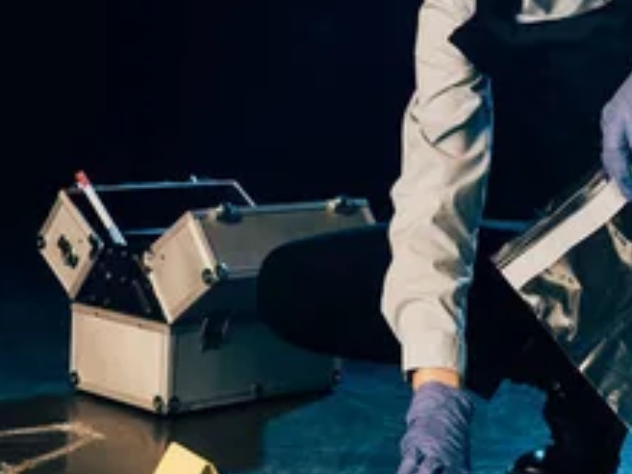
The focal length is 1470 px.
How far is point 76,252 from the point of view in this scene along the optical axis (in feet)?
11.0

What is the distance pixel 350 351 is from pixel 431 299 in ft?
1.48

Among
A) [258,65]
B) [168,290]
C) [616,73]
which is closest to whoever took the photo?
[616,73]

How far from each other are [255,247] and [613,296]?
1005 mm

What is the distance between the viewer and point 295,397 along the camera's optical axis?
11.4 ft

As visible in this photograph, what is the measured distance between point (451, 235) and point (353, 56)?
509 cm

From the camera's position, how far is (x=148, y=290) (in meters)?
3.17

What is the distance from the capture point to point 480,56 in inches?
96.4

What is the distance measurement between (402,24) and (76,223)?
4228mm

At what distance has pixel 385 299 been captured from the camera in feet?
8.17

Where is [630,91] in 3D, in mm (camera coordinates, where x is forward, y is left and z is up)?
(2126, -450, 210)

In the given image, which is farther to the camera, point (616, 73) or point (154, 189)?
point (154, 189)

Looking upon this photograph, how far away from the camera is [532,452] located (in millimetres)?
2875

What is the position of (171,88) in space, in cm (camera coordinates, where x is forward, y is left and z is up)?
(772, 76, 79)

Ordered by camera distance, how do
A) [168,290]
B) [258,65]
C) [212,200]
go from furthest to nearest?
[258,65] → [212,200] → [168,290]

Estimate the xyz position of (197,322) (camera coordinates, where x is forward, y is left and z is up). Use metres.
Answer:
(3.19, 0.26, -0.18)

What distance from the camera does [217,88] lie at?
25.2 feet

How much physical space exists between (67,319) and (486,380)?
1.92 m

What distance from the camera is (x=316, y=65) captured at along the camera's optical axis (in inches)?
297

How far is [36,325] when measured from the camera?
4.21 meters

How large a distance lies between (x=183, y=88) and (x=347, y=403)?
4.52m

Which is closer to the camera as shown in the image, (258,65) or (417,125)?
(417,125)

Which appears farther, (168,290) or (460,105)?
(168,290)
